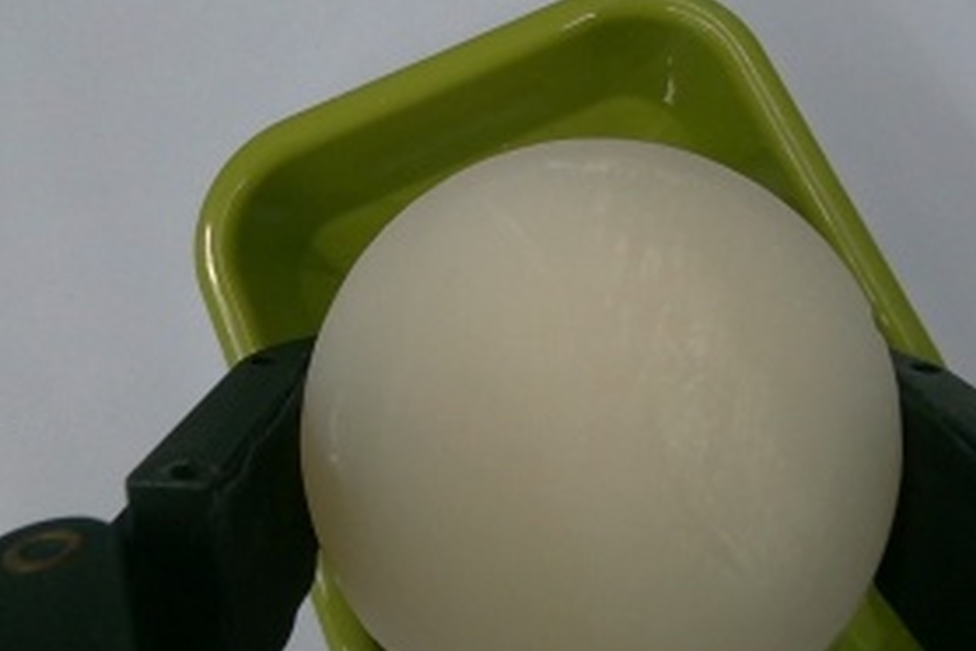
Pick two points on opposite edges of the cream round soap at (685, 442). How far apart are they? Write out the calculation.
Physical span ≈ 5.9 cm
Edge pixels: (302, 442), (897, 442)
Span in pixels = 897 - 302 = 595 px
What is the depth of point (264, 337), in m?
0.114
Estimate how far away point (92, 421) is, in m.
0.148
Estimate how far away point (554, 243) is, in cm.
6.8
